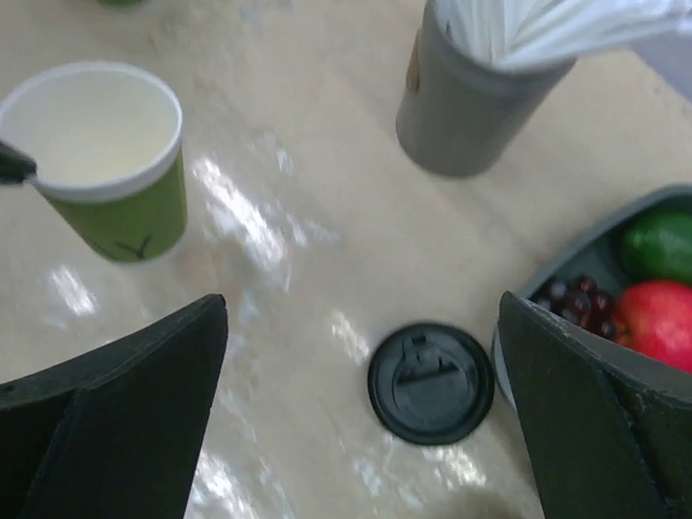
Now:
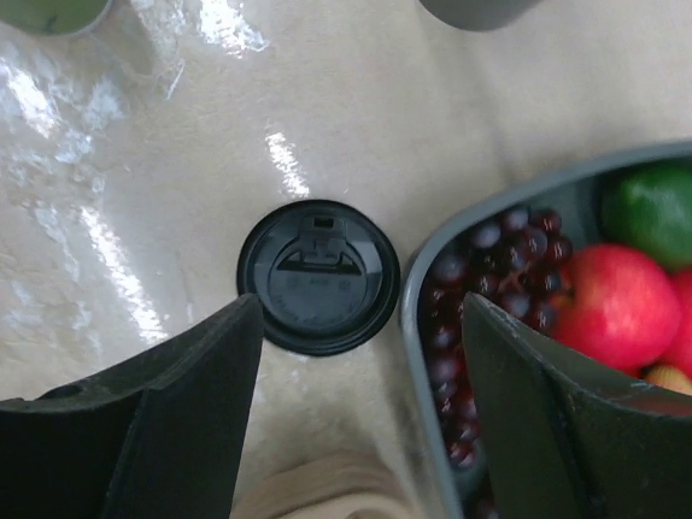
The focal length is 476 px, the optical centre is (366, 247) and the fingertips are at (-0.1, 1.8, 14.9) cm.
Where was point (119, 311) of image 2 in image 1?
[290, 459]
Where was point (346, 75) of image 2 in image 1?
[397, 236]
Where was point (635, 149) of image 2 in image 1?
[625, 208]
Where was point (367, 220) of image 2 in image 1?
[450, 328]
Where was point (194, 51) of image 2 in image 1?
[295, 255]
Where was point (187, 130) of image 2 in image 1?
[305, 309]
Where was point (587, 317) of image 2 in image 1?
[645, 342]
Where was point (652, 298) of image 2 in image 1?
[689, 310]
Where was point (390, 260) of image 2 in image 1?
[477, 353]
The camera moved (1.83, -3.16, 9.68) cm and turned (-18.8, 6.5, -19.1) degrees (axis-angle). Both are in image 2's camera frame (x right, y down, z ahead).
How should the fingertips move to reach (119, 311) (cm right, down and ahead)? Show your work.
In image 1: (290, 459)
Lens distortion: small
Without the rotation = (290, 459) rotated by (18.8, -6.5, 19.1) degrees = (204, 254)
Disparity in x = 204 - 119 = 85 px
Pixels from centre = 204 - 366 = -162 px
Depth = (focal length * move right - pixels from centre * move ahead) / disparity = (476 * 1.83 - (-162) * 9.68) / 85 = (871.08 - (-1568.16)) / 85 = 2439.24 / 85 = 28.7 cm
Right of the camera = (x - centre x) * depth / focal length = (119 - 366) * 28.7 / 476 = -14.9 cm
Down from the camera = (y - centre y) * depth / focal length = (311 - 247) * 28.7 / 476 = 3.9 cm
Offset = (right, down, depth) - fingertips = (-14.9, 3.9, 28.7) - (-0.1, 1.8, 14.9) = (-14.8, 2.1, 13.8) cm
Between the fingers? no
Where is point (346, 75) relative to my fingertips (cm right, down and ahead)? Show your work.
In image 1: (397, 236)
Lens distortion: small
Without the rotation = (397, 236) rotated by (18.8, -6.5, 19.1) degrees = (373, 78)
Disparity in x = 373 - 346 = 27 px
Pixels from centre = 373 - 366 = 7 px
Depth = (focal length * move right - pixels from centre * move ahead) / disparity = (476 * 1.83 - 7 * 9.68) / 27 = (871.08 - 67.76) / 27 = 803.32 / 27 = 29.8 cm
Right of the camera = (x - centre x) * depth / focal length = (346 - 366) * 29.8 / 476 = -1.3 cm
Down from the camera = (y - centre y) * depth / focal length = (75 - 247) * 29.8 / 476 = -10.8 cm
Offset = (right, down, depth) - fingertips = (-1.3, -10.8, 29.8) - (-0.1, 1.8, 14.9) = (-1.2, -12.6, 14.9) cm
Between the fingers? no
